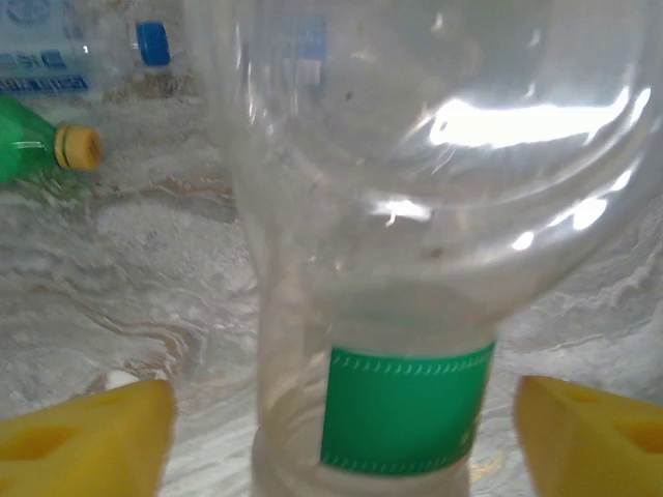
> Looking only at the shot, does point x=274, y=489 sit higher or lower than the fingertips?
lower
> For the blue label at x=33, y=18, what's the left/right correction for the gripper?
left 0.217 m
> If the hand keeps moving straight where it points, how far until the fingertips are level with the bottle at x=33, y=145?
0.209 m
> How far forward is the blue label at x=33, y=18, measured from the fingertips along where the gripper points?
0.253 m
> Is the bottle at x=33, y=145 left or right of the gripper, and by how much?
left 0.212 m
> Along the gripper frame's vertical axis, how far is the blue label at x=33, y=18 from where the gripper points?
up 0.096 m
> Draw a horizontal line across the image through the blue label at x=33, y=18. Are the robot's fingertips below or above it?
below
